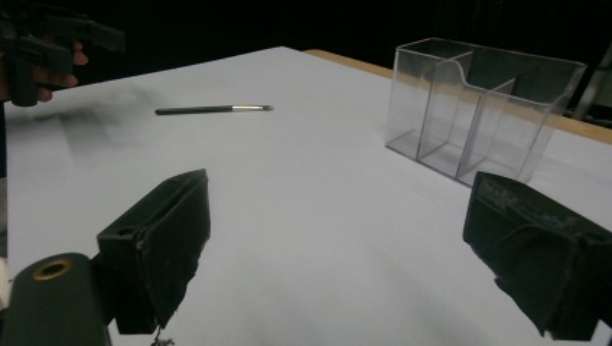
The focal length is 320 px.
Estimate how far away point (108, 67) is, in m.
0.832
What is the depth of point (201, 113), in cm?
41.7
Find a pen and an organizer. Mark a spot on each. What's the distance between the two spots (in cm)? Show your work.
Pen: pixel (234, 107), depth ≈ 42.2 cm
Organizer: pixel (481, 97), depth ≈ 23.4 cm
Offset across the image ≈ 23.0 cm
Depth offset = 42.2 − 23.4 = 18.8 cm
Straight-line distance = √(offset across the image² + depth offset²) = √(23.0² + 18.8²) = 29.7 cm
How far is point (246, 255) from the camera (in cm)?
21.9
